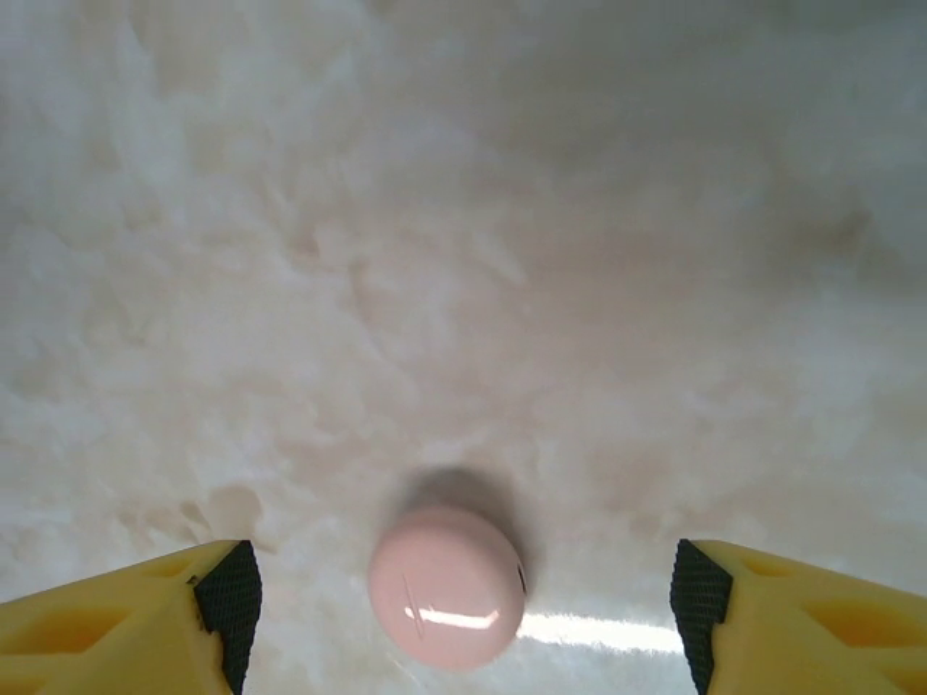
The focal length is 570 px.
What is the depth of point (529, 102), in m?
0.16
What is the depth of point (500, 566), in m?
0.17
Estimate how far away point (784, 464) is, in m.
0.15
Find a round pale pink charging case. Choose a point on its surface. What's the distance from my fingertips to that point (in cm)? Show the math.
Where the fingertips would meet: pixel (467, 568), depth ≈ 9.3 cm
Round pale pink charging case: pixel (445, 571), depth ≈ 16.6 cm
Forward = object depth − fingertip depth = 16.6 − 9.3 = 7.3 cm
Right of the fingertips ≈ -0.6 cm
Down from the fingertips ≈ 2.8 cm
Total distance = √(forward² + right² + down²) = √(7.3² + (-0.6)² + 2.8²) = 7.8 cm
